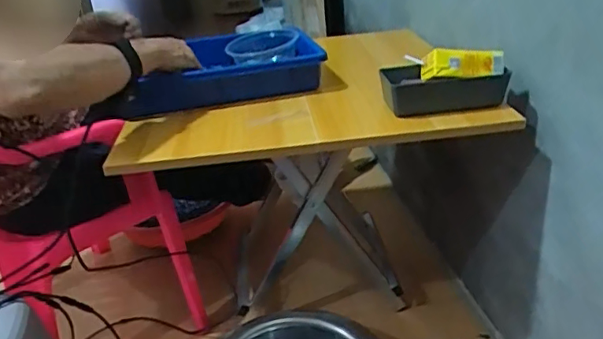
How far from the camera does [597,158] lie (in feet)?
2.231

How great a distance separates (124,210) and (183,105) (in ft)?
0.808

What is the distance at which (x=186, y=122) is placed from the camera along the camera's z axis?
2.834 ft

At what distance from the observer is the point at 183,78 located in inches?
34.05

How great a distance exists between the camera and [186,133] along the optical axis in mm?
803

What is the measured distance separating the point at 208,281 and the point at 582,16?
36.56 inches

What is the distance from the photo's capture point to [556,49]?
0.735 m

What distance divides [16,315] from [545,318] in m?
0.836

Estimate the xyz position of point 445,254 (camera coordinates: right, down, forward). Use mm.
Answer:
(343, 201, 1259)

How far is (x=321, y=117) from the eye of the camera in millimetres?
1002

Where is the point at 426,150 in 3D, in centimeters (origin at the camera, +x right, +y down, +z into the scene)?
(30.0, -4.6, 127.4)

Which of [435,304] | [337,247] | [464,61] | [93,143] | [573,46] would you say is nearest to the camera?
[573,46]

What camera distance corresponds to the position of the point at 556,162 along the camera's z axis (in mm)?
782

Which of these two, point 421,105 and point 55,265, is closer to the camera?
point 421,105

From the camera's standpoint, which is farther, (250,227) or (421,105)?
(250,227)

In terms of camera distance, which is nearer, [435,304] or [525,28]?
[525,28]

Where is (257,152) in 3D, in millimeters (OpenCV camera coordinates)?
(-62, -24, 743)

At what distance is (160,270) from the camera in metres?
1.451

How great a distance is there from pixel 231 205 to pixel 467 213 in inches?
23.57

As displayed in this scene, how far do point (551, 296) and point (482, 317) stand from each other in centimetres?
31.1

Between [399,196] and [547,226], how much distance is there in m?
0.546

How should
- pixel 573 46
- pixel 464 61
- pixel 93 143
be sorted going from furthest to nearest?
pixel 93 143, pixel 464 61, pixel 573 46

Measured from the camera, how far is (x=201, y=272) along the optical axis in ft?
4.097
